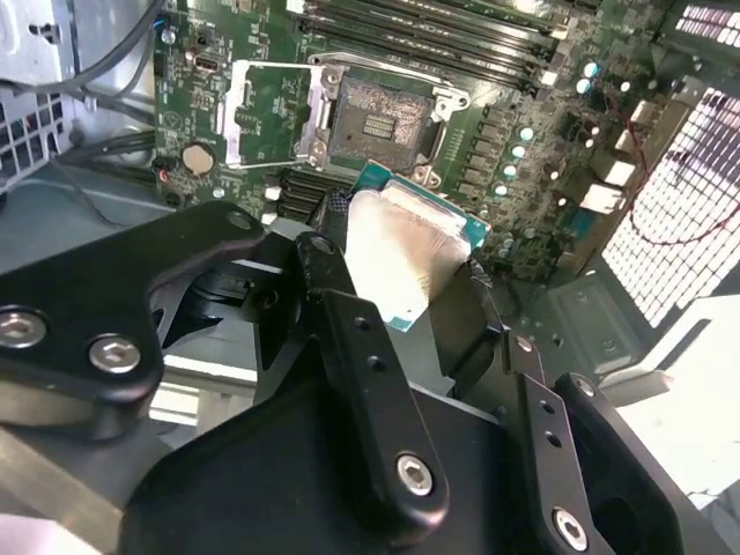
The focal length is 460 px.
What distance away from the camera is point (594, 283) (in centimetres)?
29.7

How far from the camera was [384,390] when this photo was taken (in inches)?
2.88

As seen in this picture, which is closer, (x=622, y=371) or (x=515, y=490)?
(x=515, y=490)

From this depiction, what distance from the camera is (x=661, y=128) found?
0.271 metres

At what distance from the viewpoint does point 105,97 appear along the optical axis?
30.3 cm

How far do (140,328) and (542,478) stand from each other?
6.5 centimetres

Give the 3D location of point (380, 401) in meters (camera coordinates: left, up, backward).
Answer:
(-0.002, -0.019, -0.070)

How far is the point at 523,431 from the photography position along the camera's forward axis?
82mm

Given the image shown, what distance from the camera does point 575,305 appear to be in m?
0.292

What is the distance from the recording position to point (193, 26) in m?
0.266

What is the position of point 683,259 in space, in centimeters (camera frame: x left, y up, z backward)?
(-16.5, 0.8, -23.7)

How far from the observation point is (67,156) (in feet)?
1.019

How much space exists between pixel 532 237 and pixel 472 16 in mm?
157

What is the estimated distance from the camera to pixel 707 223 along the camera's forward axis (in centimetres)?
22.7

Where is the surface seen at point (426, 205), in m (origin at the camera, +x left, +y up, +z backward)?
(-0.018, 0.021, -0.140)

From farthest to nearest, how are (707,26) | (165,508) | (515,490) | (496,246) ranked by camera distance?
(496,246) > (707,26) > (515,490) > (165,508)

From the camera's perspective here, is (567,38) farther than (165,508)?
Yes

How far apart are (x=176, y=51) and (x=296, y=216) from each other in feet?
0.418

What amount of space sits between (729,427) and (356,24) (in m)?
0.301

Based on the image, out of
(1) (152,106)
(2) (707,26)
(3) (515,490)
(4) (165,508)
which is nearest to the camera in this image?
(4) (165,508)

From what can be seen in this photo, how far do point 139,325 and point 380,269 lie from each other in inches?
3.65

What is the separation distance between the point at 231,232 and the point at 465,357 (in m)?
0.071

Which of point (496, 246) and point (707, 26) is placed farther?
point (496, 246)
